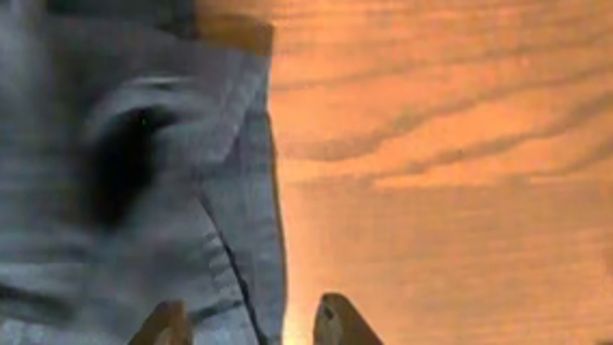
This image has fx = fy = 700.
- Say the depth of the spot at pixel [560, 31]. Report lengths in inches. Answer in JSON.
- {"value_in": 13.7}
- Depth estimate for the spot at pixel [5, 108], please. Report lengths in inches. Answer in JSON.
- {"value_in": 11.7}
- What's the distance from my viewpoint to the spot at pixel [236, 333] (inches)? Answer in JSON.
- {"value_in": 13.6}
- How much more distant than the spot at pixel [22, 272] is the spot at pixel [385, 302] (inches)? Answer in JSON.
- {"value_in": 2.3}
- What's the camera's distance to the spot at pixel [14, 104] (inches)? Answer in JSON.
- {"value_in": 11.8}
